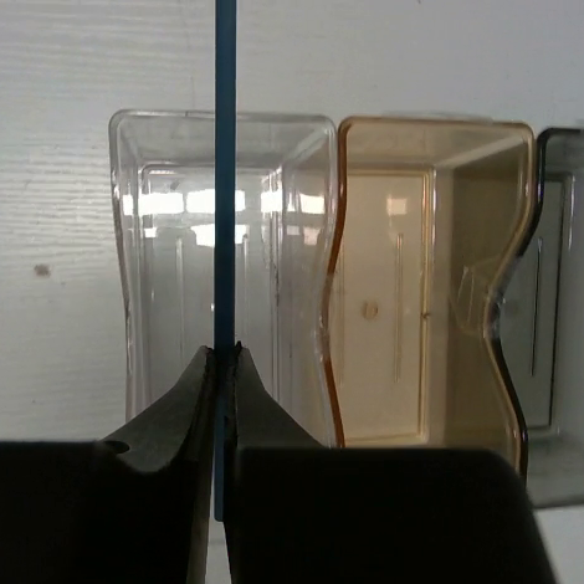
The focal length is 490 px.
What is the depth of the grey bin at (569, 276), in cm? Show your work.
Real size ≈ 16.0 cm
Opposite edges: (569, 129), (569, 505)
Size in the image = 505 - 129 = 376 px
Depth = focal length * real size / size in the image = 490 * 16.0 / 376 = 20.9 cm
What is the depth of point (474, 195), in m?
0.229
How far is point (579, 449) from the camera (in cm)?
26.6
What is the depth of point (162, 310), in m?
0.236
